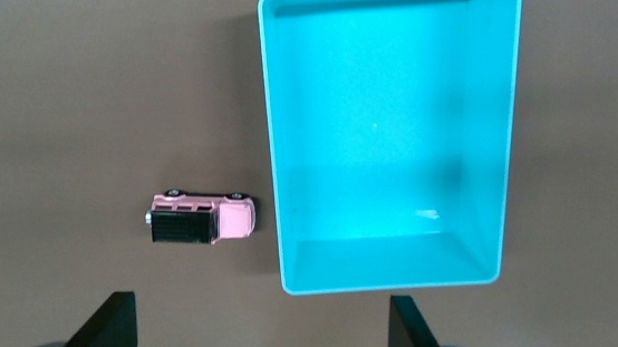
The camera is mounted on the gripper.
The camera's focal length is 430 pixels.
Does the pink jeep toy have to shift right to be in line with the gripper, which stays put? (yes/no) Yes
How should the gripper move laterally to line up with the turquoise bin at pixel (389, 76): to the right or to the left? Right
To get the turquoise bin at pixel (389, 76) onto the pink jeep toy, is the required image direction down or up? Down
